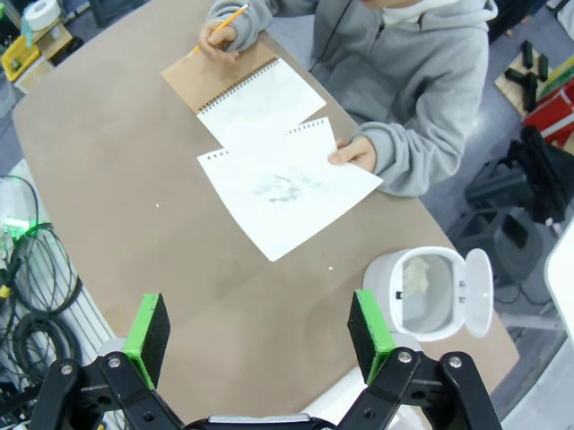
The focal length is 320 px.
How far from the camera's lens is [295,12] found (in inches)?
25.36

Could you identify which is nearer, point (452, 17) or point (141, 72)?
point (452, 17)

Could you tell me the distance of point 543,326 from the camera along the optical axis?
2.559 ft

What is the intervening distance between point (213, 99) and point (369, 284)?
44.2cm

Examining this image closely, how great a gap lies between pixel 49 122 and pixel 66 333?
49.4 centimetres

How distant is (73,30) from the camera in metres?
1.584

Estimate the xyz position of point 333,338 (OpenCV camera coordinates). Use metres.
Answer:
(0.079, 0.199, 0.533)

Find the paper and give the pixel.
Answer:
[287,184]

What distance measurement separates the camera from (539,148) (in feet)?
3.426

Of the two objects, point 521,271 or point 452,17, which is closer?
point 452,17

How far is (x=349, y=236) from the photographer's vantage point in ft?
1.843

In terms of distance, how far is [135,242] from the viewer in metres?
0.541

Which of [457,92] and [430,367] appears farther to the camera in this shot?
[457,92]

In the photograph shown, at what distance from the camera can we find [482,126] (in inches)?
63.99

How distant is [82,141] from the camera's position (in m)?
0.565

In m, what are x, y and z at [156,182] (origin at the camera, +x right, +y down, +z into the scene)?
(-0.238, -0.073, 0.560)

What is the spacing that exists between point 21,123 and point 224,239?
0.588 metres

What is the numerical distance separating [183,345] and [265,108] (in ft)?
1.493
